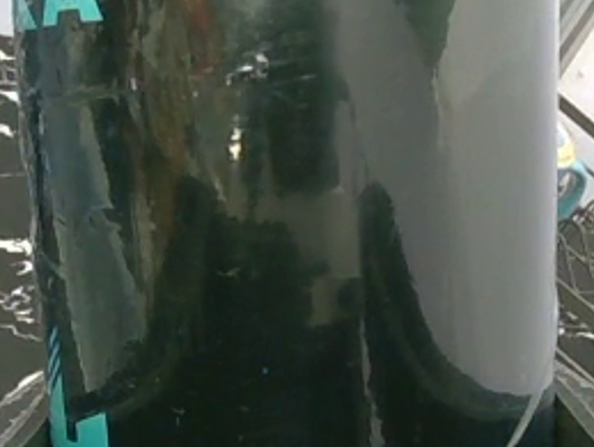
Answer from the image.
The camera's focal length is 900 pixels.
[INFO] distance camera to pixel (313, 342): 9 cm
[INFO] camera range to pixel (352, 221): 9 cm
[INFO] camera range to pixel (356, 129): 9 cm
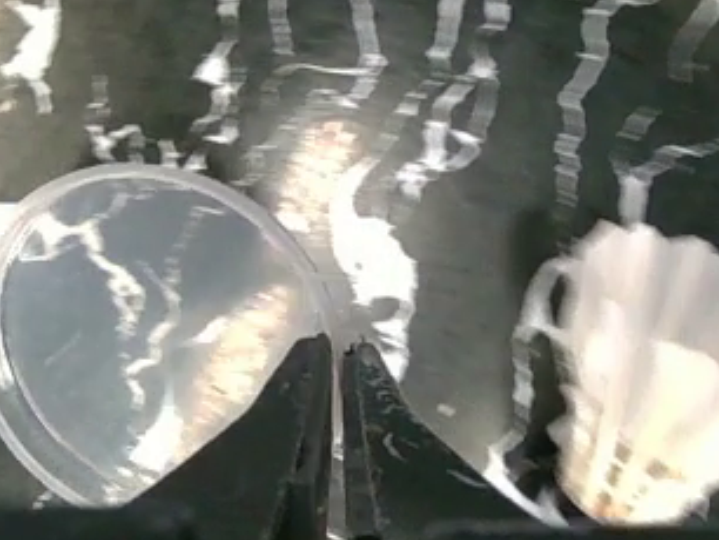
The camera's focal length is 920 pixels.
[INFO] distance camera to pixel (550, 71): 21 cm
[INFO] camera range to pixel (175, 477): 9 cm
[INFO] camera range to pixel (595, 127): 22 cm
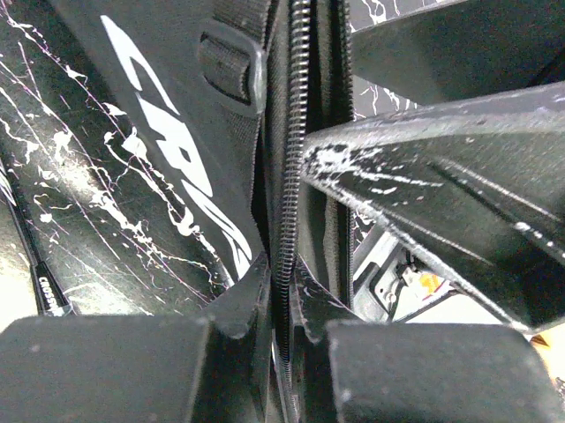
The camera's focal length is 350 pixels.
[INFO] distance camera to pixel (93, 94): 25 cm
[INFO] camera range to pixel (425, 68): 15 cm
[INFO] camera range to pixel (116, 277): 27 cm
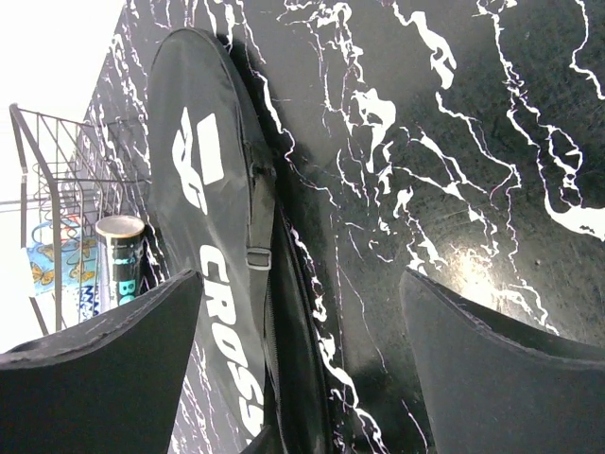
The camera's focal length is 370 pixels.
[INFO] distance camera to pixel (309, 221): 32 cm
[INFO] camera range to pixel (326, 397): 34 cm
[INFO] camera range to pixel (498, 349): 8 cm
